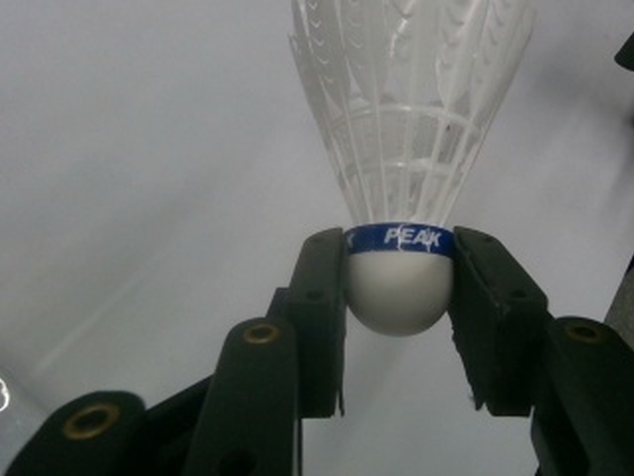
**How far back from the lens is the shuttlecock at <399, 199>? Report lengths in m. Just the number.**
0.090

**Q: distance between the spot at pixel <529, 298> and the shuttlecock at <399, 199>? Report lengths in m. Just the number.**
0.033

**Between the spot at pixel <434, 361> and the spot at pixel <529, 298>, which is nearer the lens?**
spot at pixel <529, 298>

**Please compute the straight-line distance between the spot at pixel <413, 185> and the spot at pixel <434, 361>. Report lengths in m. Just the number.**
0.173

